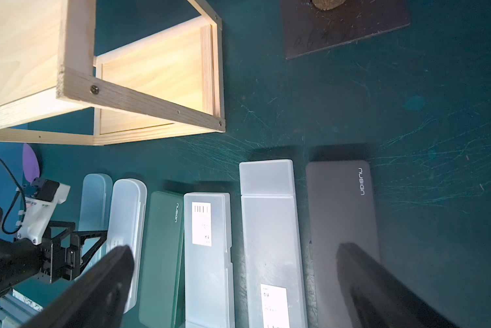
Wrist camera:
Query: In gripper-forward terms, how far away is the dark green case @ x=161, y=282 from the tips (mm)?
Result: Roughly 157 millimetres.
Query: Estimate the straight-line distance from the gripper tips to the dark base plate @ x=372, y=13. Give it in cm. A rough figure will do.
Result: Roughly 32 centimetres.
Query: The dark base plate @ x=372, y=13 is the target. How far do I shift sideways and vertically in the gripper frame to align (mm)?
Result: Right: 175 millimetres; up: 96 millimetres.
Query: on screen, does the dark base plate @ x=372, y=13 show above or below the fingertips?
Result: Above.
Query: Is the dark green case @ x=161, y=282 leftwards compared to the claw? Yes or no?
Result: Yes.
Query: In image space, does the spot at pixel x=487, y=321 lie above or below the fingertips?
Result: Below.
